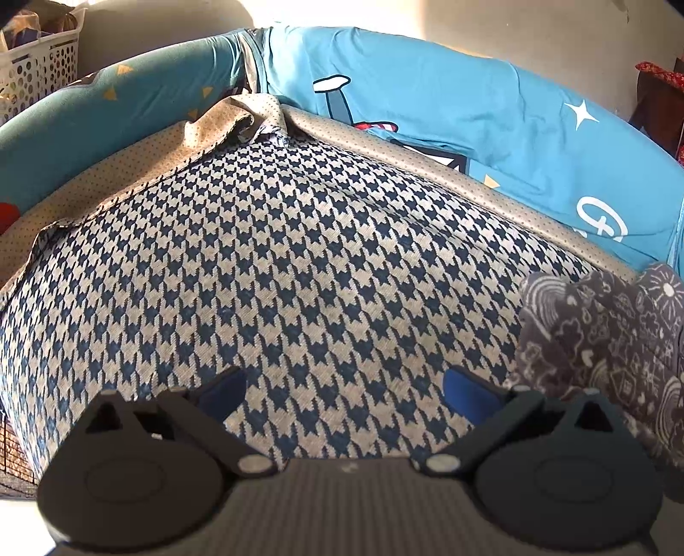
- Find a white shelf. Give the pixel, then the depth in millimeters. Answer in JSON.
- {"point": null, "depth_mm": null}
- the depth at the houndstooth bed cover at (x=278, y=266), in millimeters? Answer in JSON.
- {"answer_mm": 262}
